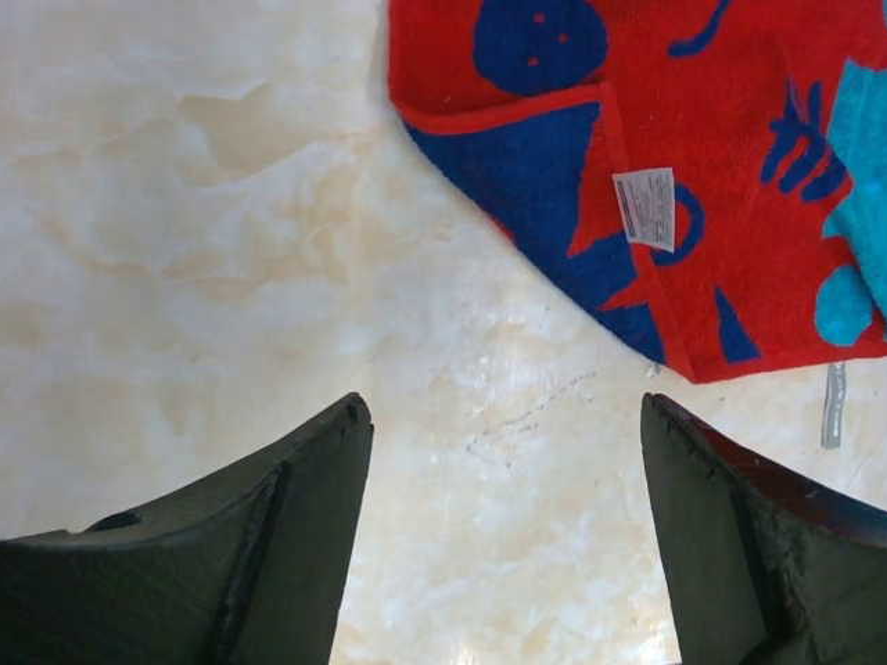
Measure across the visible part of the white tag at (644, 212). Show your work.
Physical size ≈ 3.2 cm
Endpoints: (642, 170), (646, 244)
Apparent size = √((646 - 642)² + (244 - 170)²) = 74 px
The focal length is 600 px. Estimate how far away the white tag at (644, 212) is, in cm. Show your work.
Depth = focal length · physical size / apparent size = 600 · 3.2 / 74 = 25.9 cm
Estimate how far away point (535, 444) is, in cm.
27.0
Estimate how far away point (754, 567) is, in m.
0.081
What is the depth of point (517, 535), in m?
0.274
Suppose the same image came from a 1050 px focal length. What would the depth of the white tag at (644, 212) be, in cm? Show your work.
Depth = focal length · physical size / apparent size = 1050 · 3.2 / 74 = 45.4 cm
